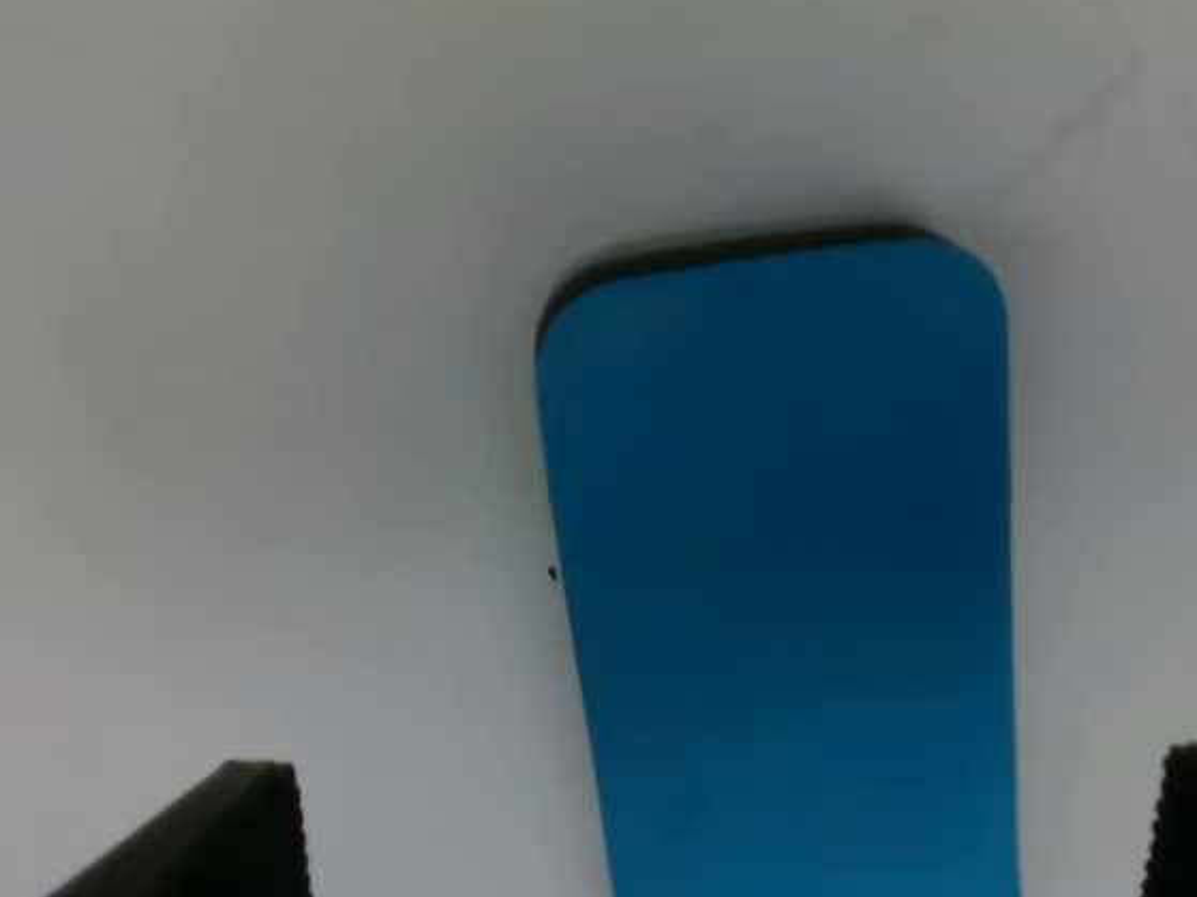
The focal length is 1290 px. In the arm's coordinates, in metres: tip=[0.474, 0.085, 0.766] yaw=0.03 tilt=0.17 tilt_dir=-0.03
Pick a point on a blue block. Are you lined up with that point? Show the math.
Blue block: at (778, 416)
Spot straight below the gripper: (680, 636)
Offset right in the image ≈ 0.012 m
Offset up in the image ≈ 0.026 m
Image right, in the arm's axes = (cos(yaw), sin(yaw)) = (cos(0.03), sin(0.03)) = (1.000, 0.030)
Image up, in the arm's axes = (-sin(yaw), cos(yaw)) = (-0.030, 1.000)
Move = offset right × image right + offset up × image up = 0.012 × (1.000, 0.030) + 0.026 × (-0.030, 1.000) = (0.011, 0.026) m
Target = tip + move = (0.474, 0.085) + (0.011, 0.026) = (0.485, 0.111) m
Distance to move = √(0.011² + 0.026²) = 0.028 m
Lined up (within 0.02 m)? 0.028 ≥ 0.02, so no
